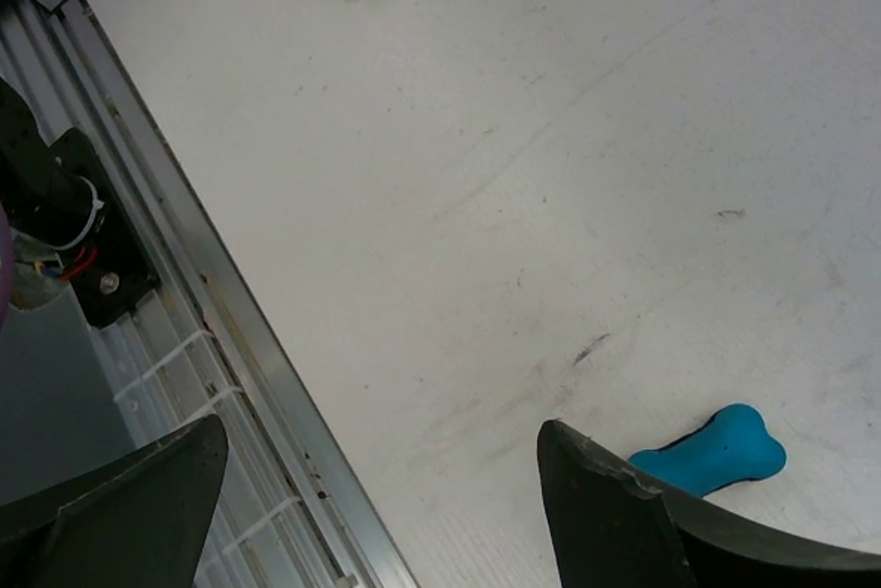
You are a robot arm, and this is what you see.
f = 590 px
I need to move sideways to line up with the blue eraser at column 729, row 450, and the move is 17 cm right.
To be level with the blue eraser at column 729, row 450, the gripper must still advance 7 cm.
